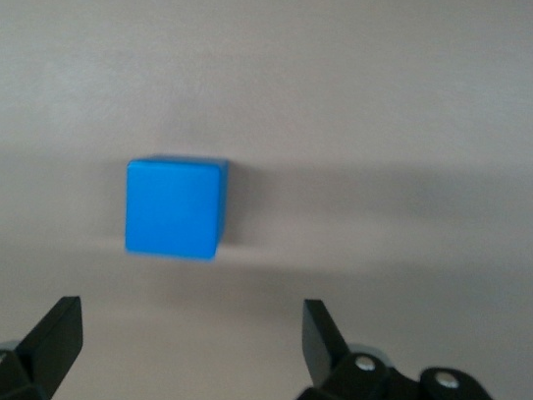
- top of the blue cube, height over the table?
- about 4.9 cm
